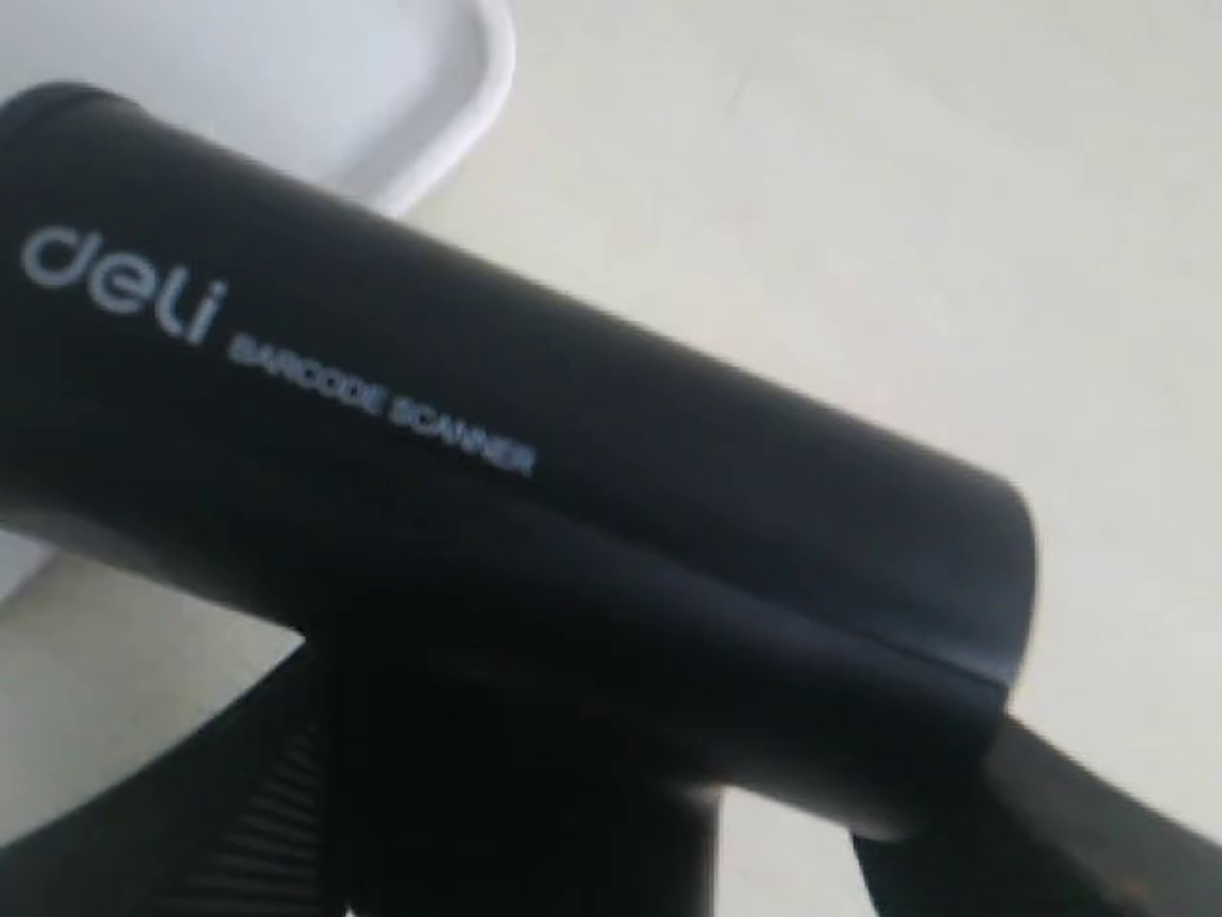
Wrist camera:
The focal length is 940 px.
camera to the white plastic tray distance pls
From the viewpoint of this photo, the white plastic tray is 0.218 meters away.

